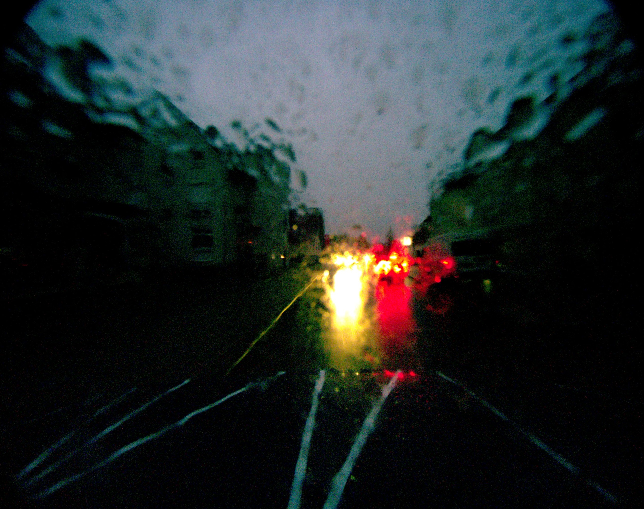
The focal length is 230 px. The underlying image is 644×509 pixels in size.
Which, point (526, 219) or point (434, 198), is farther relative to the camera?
point (434, 198)

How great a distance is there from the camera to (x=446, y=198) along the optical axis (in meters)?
21.9

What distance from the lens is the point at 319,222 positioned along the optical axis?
3466 centimetres

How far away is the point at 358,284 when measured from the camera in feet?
41.5

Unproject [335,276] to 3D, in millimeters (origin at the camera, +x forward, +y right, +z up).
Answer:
(16938, 930, -1482)

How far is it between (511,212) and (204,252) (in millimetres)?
19865

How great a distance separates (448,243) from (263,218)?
1423 centimetres

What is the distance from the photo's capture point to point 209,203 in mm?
16624

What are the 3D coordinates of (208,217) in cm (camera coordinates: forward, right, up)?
(1664, -841, 288)

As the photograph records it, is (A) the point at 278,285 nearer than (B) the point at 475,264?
No

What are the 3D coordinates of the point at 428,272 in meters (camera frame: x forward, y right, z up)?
(13.79, 6.44, -0.93)

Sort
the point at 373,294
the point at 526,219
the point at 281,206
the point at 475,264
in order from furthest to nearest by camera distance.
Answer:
1. the point at 281,206
2. the point at 526,219
3. the point at 475,264
4. the point at 373,294

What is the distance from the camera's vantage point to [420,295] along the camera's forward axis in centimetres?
940

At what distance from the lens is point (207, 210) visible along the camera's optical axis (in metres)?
16.7

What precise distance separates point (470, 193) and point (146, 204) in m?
24.7

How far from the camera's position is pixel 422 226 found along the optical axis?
203 ft

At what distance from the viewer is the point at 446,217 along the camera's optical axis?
21920mm

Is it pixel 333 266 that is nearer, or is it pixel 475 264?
pixel 475 264

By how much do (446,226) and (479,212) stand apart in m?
6.00

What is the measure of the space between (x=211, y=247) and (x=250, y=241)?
345 centimetres

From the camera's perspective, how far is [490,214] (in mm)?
14587

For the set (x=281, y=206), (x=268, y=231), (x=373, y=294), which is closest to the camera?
(x=373, y=294)

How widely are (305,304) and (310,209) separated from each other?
30.1m
